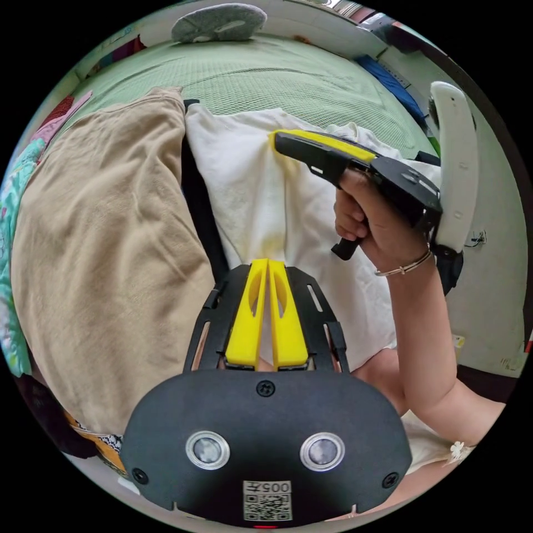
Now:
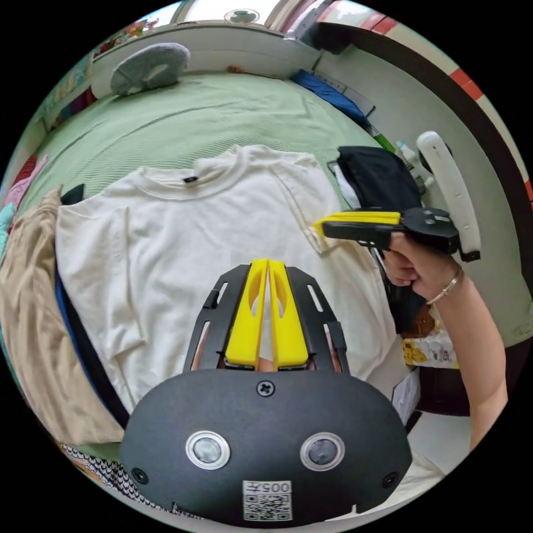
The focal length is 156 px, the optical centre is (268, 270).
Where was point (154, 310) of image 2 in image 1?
[305, 243]
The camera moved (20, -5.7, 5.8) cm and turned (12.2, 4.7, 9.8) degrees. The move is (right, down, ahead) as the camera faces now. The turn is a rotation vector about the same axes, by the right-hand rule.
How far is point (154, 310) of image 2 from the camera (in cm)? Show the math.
In image 1: (305, 243)
Lens distortion: too large to triangulate
Estimated depth ~ 18.6 cm
